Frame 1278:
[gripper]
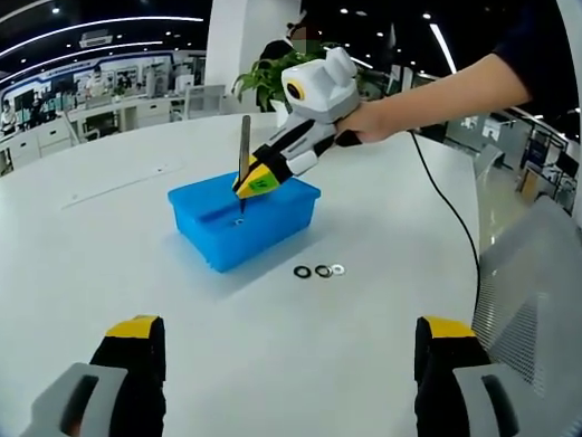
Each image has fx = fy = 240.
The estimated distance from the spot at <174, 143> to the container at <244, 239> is fifty-five centimetres.
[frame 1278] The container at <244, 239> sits twenty-four centimetres from the camera.
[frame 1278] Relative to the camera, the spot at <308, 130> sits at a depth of twenty-six centimetres.
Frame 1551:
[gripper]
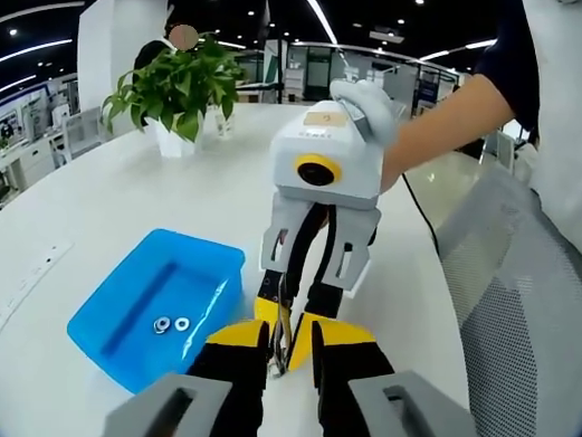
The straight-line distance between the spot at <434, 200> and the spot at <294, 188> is two hundred seventy-six centimetres.
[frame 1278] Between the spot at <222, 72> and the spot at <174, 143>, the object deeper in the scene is the spot at <222, 72>.
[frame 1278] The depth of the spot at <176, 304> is nineteen centimetres.
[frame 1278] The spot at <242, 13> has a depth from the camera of two hundred twenty-four centimetres.
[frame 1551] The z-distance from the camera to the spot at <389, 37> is three hundred ninety-two centimetres.
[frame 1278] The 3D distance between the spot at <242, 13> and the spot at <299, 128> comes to three hundred thirty-six centimetres.
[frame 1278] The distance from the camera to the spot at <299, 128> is twenty-eight centimetres.
